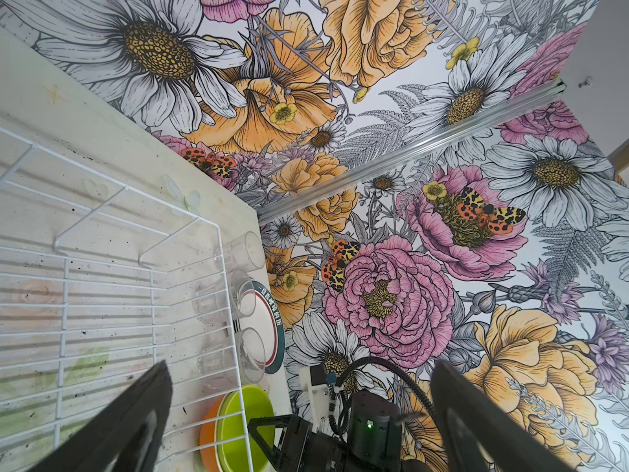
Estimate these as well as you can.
The depth of the orange bowl located at (208, 433) is 0.401 metres.
The surface at (174, 230) appears at a camera distance of 0.495 metres.
The distance from the camera to the surface at (223, 129) exceeds that to the surface at (117, 400) by 0.517 metres.
From the lens, the surface at (483, 232) is about 0.738 metres away.
The range from the camera to the surface at (161, 175) is 0.508 metres.
The straight-line distance between the orange bowl located at (208, 433) and the surface at (396, 109) is 0.744 metres.
The image puts the surface at (396, 109) at a depth of 0.681 metres.
The depth of the surface at (419, 124) is 0.762 metres.
